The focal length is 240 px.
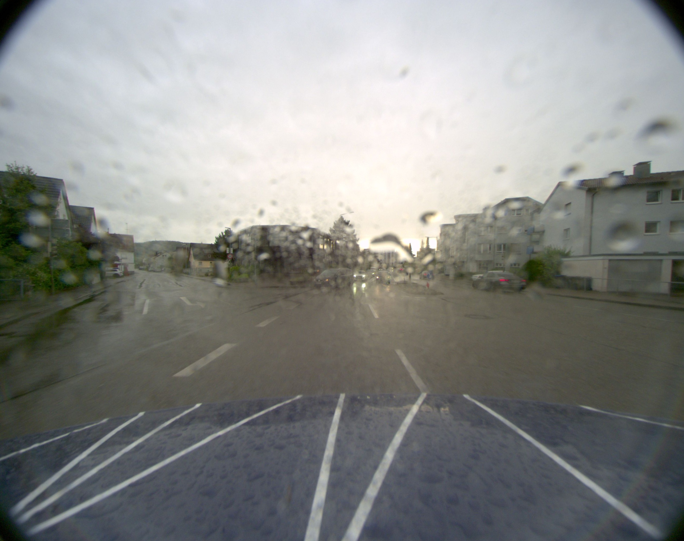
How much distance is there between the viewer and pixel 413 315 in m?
8.61

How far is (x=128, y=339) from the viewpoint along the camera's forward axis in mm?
5965

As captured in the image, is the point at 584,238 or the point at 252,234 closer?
the point at 584,238

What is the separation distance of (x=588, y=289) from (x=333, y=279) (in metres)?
17.8

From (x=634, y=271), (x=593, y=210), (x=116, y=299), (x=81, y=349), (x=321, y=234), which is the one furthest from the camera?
(x=321, y=234)

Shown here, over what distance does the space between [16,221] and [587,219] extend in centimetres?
4201

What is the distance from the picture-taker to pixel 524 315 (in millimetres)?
8488

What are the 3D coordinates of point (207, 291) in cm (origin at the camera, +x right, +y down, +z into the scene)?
(-1001, 133, 1768)

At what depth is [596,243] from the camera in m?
22.0

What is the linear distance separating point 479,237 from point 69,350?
4586cm

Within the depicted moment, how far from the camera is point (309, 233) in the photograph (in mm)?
36662

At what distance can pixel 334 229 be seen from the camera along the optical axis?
5272cm

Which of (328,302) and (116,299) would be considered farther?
(116,299)

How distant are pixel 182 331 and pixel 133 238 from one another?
3595 inches

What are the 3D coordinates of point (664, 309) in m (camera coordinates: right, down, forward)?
(12.33, 1.39, 9.24)

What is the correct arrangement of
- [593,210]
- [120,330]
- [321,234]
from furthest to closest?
[321,234] > [593,210] > [120,330]

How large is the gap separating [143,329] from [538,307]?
1447 centimetres

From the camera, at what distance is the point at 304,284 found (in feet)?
74.3

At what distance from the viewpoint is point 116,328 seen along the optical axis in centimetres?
705

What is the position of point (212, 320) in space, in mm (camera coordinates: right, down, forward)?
(-4339, 1569, 7975)

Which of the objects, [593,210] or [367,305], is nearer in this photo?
[367,305]

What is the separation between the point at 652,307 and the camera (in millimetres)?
9676

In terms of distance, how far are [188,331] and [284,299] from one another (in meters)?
6.54
